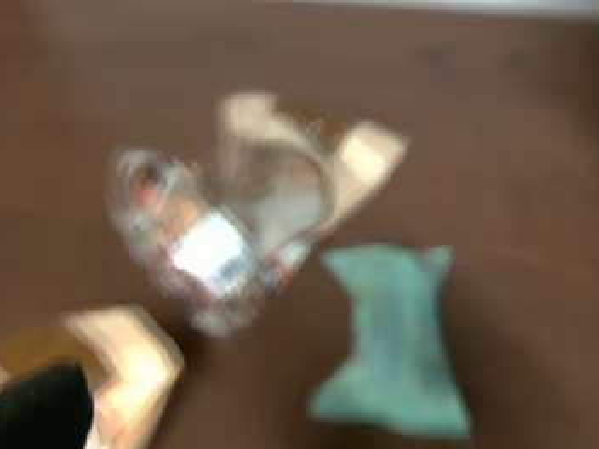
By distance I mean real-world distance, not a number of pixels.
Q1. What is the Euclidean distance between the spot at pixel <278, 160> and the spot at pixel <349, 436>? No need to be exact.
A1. Around 21 centimeters

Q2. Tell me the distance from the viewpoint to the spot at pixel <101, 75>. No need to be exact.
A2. Around 58 centimeters

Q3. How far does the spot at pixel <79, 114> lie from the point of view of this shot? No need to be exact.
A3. Around 54 centimeters

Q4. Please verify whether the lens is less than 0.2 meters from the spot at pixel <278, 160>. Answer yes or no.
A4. No

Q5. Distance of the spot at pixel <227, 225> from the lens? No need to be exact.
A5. Around 39 centimeters

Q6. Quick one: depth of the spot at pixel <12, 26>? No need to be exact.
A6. Around 66 centimeters

